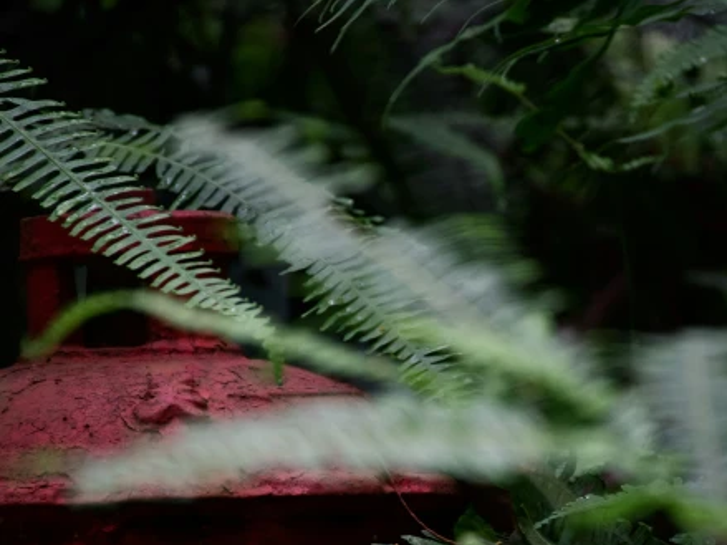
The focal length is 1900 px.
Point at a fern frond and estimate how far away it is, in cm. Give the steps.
Position in the image: (337, 444)
Edges: (83, 469), (585, 429)
Apparent span = sqrt((585 - 83)**2 + (469 - 429)**2) = 504 px
Real span ~ 17.8 cm
Distance from the camera = focal length * real span / apparent span = 1900 * 17.8 / 504 = 67.1 cm
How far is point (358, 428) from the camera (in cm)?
67.7
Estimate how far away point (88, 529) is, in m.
0.793
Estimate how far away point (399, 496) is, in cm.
82.9
